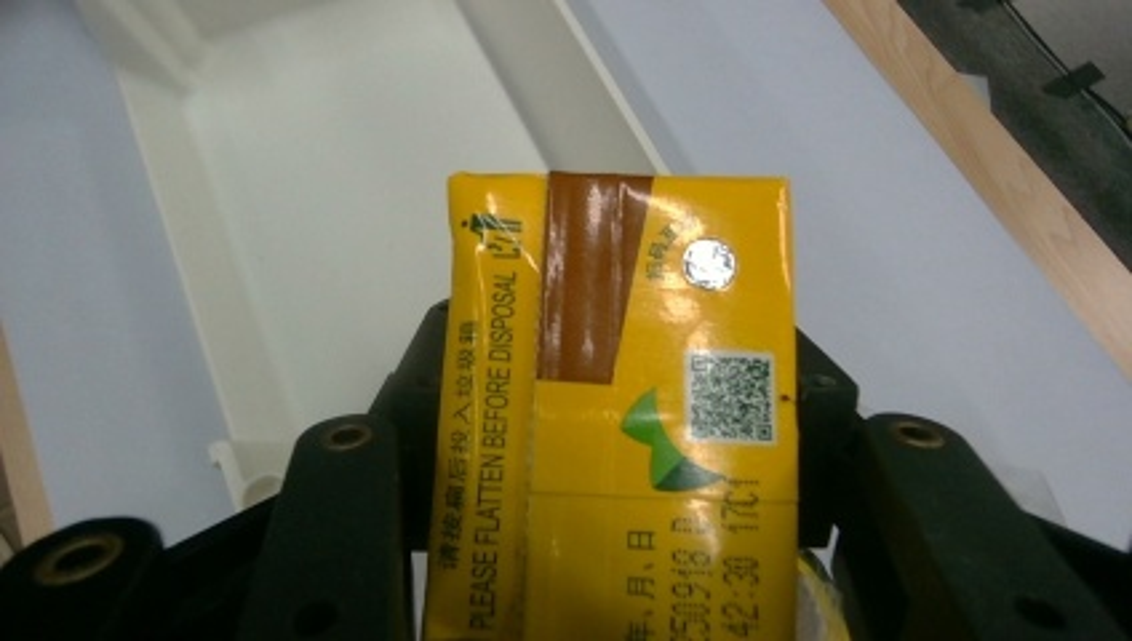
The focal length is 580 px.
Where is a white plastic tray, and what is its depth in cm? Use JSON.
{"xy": [316, 108], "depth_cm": 32.4}
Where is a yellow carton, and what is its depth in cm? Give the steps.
Location: (642, 551)
Opposite edges: (443, 404), (793, 412)
Size in the image = sqrt((793 - 443)^2 + (412 - 404)^2) = 350 px
Actual size: about 4.5 cm
Distance from the camera = focal length * actual size / size in the image = 580 * 4.5 / 350 = 7.5 cm
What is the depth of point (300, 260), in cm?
29.7
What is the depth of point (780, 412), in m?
0.07
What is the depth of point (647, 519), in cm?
7.1
